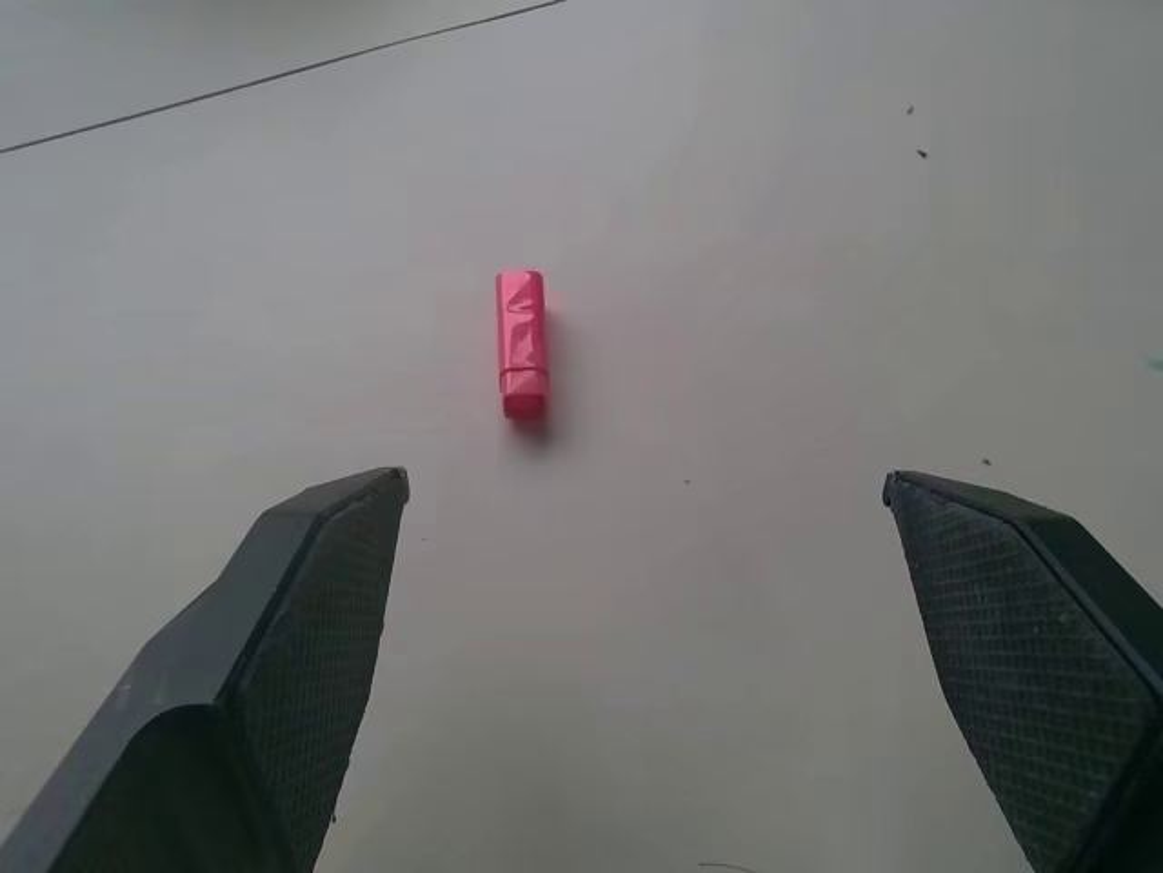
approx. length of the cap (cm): 3.3
